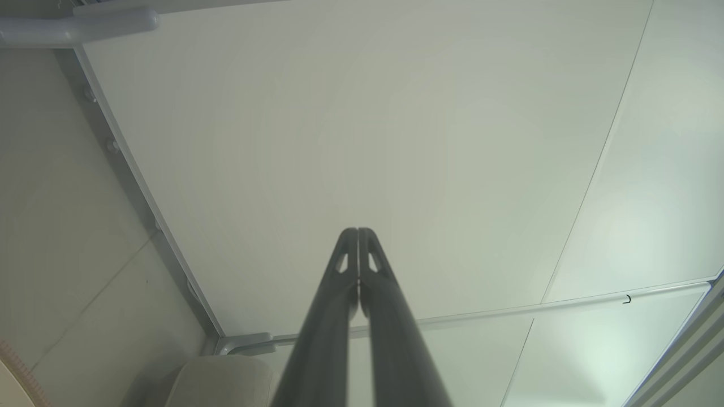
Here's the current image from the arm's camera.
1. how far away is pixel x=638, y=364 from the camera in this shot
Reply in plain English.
From where the picture was taken, pixel x=638, y=364 is about 134.5 cm away.
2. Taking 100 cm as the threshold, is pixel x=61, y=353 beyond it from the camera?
Nope
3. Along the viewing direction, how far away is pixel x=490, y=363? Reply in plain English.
Pixel x=490, y=363 appears at a camera distance of 123.4 cm.
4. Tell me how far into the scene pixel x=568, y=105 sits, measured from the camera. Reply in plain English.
Looking through the camera, pixel x=568, y=105 is about 65.2 cm away.
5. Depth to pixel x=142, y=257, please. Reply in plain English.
In camera coordinates, pixel x=142, y=257 has a depth of 73.2 cm.
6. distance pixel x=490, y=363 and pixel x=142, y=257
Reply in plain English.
Taking depth into account, pixel x=490, y=363 and pixel x=142, y=257 are 139.6 cm apart.
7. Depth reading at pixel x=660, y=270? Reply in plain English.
From the lens, pixel x=660, y=270 is about 100.2 cm away.
